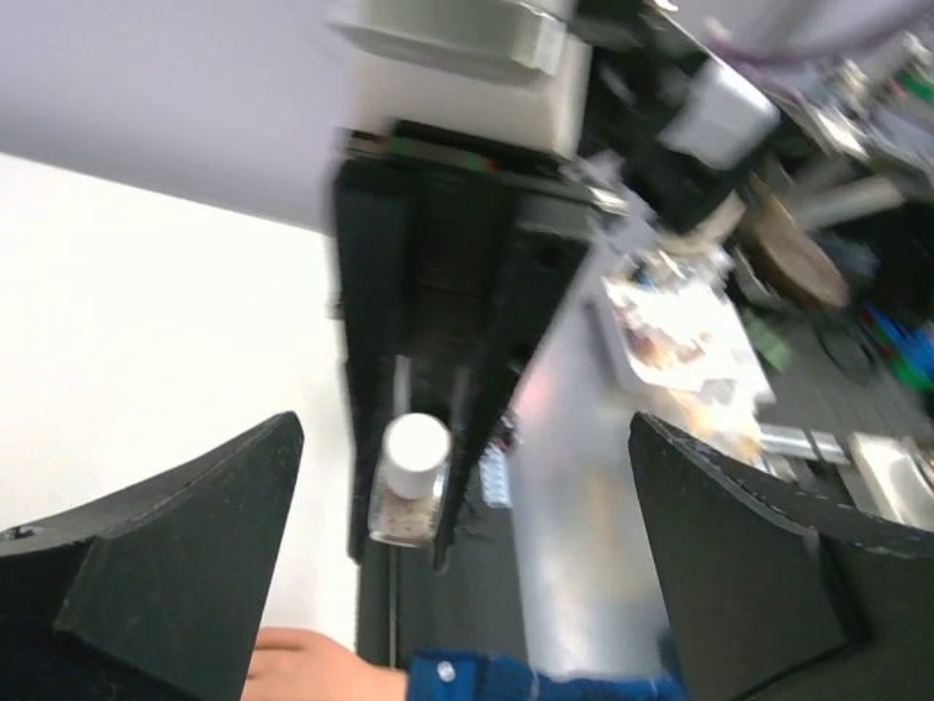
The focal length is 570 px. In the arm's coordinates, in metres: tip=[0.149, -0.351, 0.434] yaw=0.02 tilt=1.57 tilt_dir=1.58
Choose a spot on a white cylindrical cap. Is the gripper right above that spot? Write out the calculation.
White cylindrical cap: pixel (416, 438)
Spot straight below the gripper: (451, 440)
Offset right in the image ≈ -0.010 m
Offset up in the image ≈ -0.001 m
Image right, in the arm's axes = (cos(yaw), sin(yaw)) = (cos(0.02), sin(0.02)) = (1.000, 0.020)
Image up, in the arm's axes = (-sin(yaw), cos(yaw)) = (-0.020, 1.000)
Move = offset right · image right + offset up · image up = -0.010 · (1.000, 0.020) + (-0.001) · (-0.020, 1.000) = (-0.010, -0.001) m
Goal = tip + move = (0.149, -0.351) + (-0.010, -0.001) = (0.139, -0.352) m
Length of the move = √((-0.010)² + (-0.001)²) = 0.010 m
Lined up (within 0.02 m)? 0.010 < 0.02, so yes
